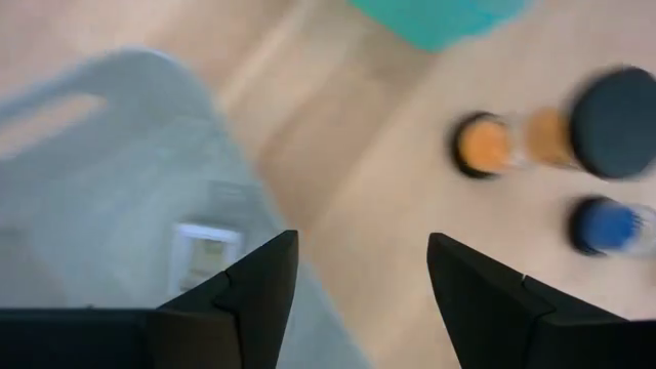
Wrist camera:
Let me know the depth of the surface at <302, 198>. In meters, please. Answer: That's 0.210 m.
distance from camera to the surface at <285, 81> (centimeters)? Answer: About 20.6 cm.
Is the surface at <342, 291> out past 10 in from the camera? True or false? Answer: False
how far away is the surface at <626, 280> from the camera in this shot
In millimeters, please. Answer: Roughly 252 mm.
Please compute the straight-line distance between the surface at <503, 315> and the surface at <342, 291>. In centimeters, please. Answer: Roughly 15.8 cm.
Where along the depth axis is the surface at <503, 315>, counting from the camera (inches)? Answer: It's about 2.6 in away.
